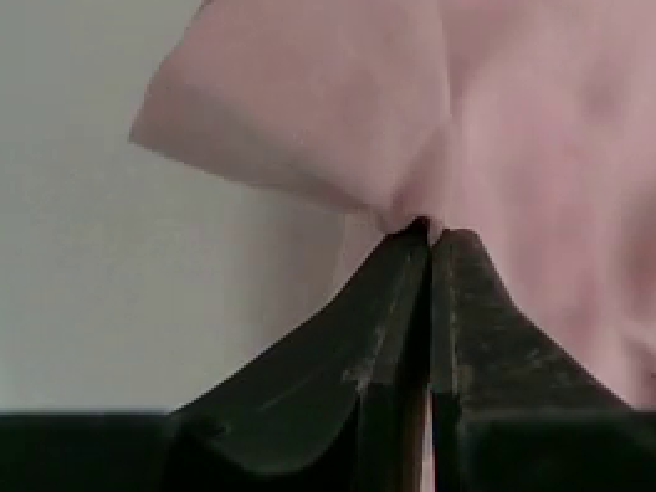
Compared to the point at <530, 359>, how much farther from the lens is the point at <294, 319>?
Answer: 207 mm
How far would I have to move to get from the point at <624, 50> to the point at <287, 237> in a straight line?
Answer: 127 mm
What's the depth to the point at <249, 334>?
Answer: 295 mm
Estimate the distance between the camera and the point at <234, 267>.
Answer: 288 mm
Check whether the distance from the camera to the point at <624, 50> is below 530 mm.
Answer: yep
